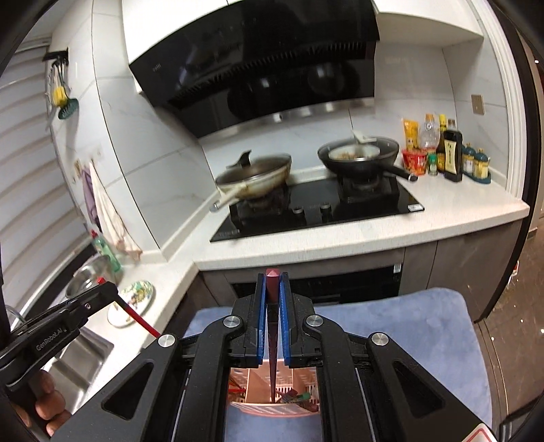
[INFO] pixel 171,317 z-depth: 524 mm
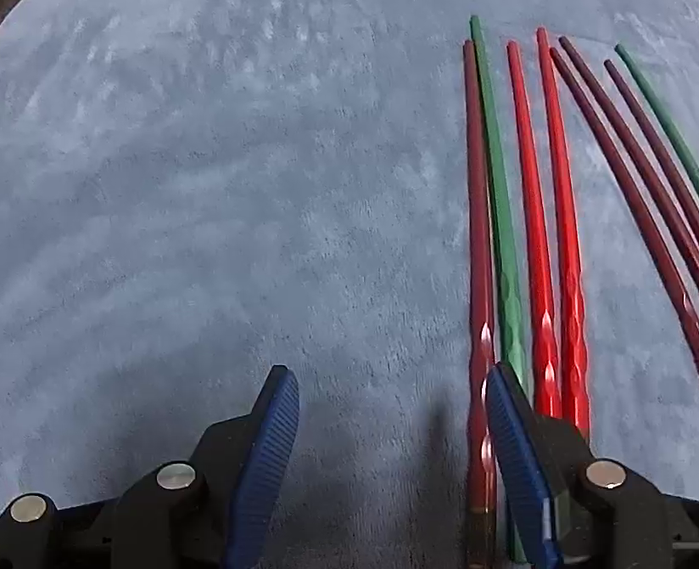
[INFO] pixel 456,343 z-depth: 169 mm
